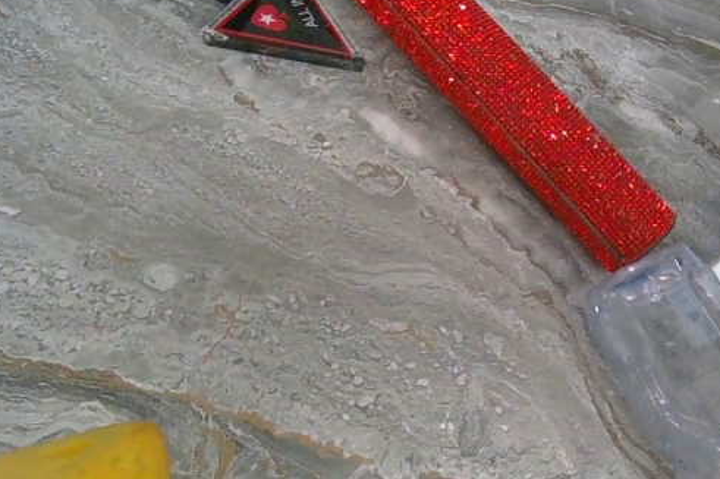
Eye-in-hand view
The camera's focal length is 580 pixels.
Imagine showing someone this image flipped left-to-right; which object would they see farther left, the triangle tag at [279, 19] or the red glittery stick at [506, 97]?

the red glittery stick

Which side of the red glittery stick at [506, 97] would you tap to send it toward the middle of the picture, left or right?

right

